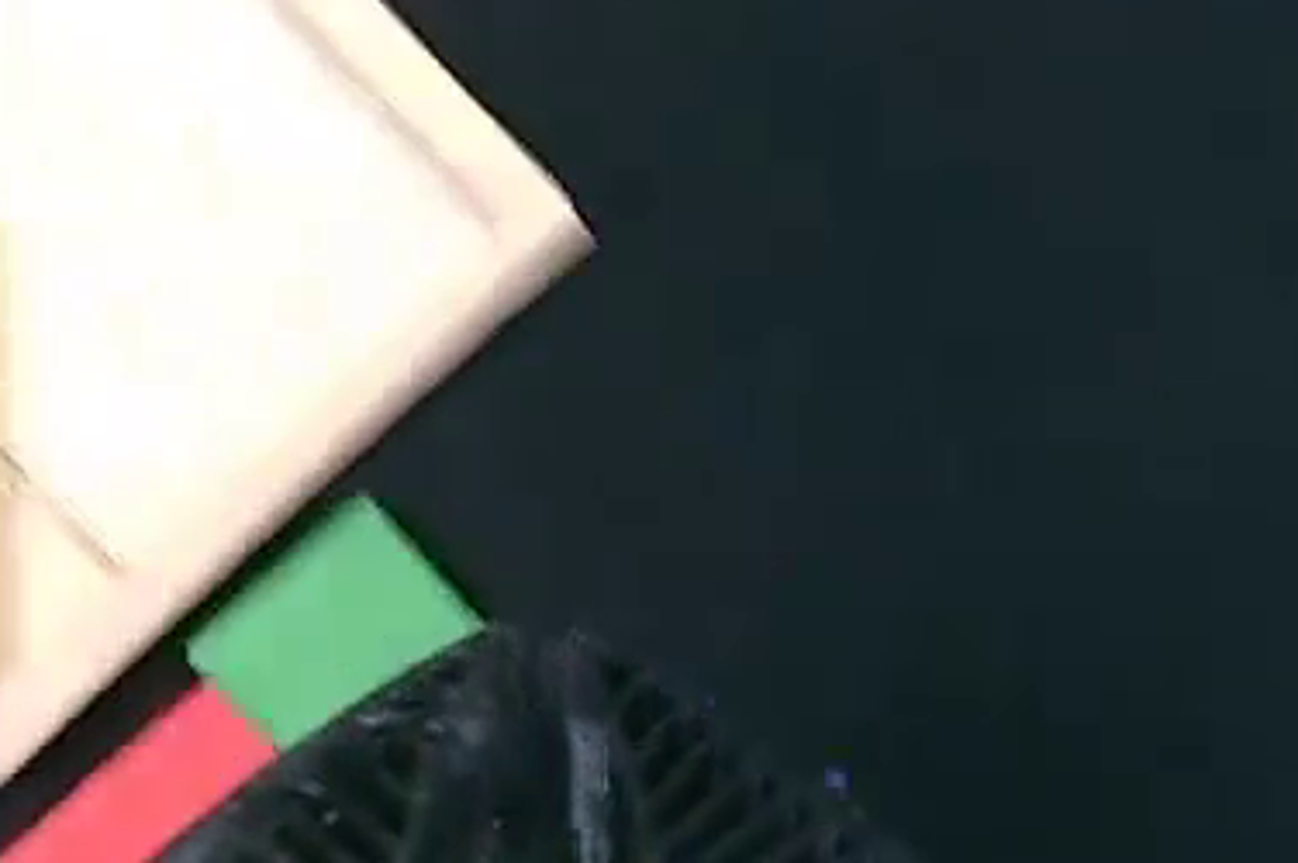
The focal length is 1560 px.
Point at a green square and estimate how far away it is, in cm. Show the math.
Pixel: (336, 616)
Endpoints: (241, 713), (422, 553)
Apparent size = √((422 − 241)² + (713 − 553)²) = 242 px
Physical size ≈ 3.6 cm
Depth = focal length × physical size / apparent size = 1560 × 3.6 / 242 = 23.2 cm
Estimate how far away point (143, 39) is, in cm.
23.4
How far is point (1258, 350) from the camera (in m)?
0.291
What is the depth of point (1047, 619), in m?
0.278
